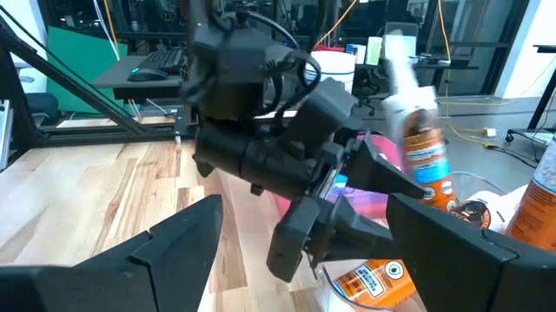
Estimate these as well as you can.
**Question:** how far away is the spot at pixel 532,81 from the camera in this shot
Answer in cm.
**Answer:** approximately 434.7 cm

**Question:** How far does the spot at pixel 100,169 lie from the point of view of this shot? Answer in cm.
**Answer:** approximately 54.3 cm

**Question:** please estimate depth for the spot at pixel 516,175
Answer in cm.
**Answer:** approximately 241.2 cm

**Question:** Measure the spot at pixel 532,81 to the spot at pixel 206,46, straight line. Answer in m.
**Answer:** approximately 5.807 m

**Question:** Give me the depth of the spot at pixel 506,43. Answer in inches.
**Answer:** approximately 177.6 in

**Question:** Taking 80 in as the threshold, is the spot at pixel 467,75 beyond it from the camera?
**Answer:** yes

